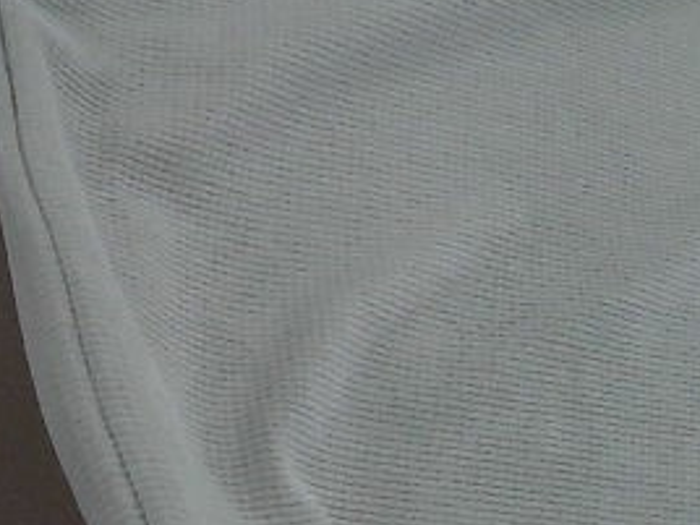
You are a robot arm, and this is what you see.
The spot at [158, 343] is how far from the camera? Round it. I'd estimate 26 cm.
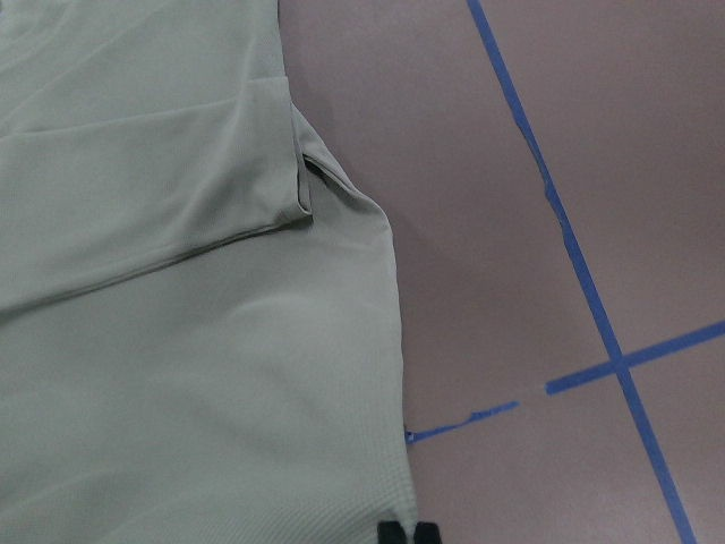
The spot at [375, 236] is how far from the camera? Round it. I'd estimate 42 cm.
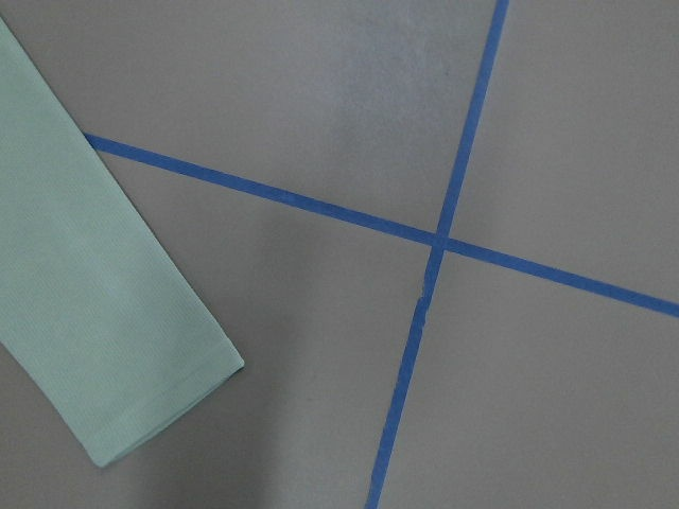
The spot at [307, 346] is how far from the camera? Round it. I'd estimate 36 cm.
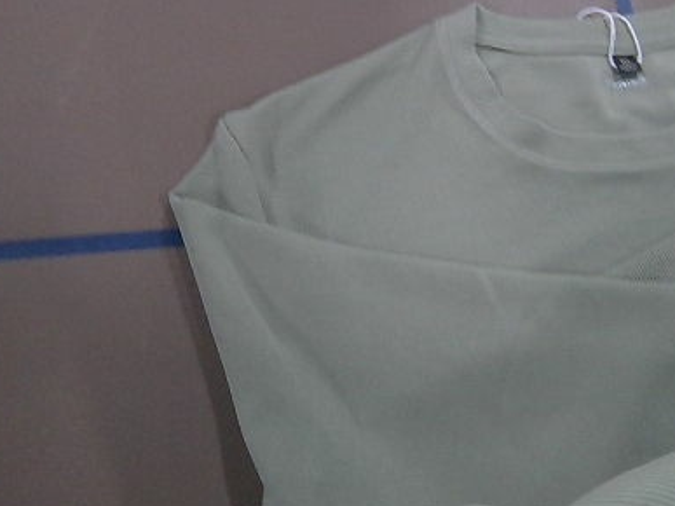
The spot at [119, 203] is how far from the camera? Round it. I'd estimate 40 cm.
